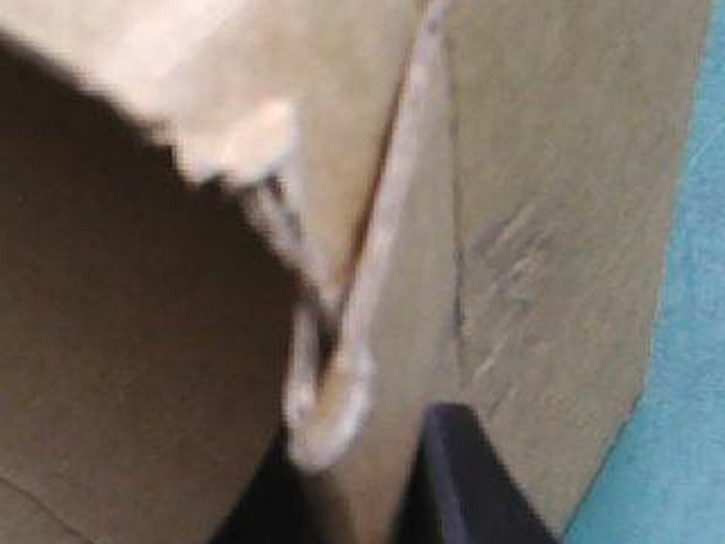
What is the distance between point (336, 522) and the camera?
0.093m

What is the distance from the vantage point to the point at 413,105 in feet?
0.300

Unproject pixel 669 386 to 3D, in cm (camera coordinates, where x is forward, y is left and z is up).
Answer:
(26.0, -7.0, -2.6)

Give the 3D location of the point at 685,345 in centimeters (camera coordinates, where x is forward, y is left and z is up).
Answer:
(26.4, -7.5, -1.7)

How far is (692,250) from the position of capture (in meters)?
0.276

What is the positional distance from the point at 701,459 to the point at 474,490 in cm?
16.6

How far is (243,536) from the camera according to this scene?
93 millimetres

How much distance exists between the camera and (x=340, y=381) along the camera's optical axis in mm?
86

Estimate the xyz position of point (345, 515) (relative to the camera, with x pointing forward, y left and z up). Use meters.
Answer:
(0.091, 0.001, -0.019)

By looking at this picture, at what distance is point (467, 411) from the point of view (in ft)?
0.391

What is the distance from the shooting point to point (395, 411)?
9.7 cm

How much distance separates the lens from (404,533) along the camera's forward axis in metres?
0.106

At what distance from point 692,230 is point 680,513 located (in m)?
0.072

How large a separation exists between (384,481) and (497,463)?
0.61 inches

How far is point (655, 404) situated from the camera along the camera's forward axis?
0.847ft
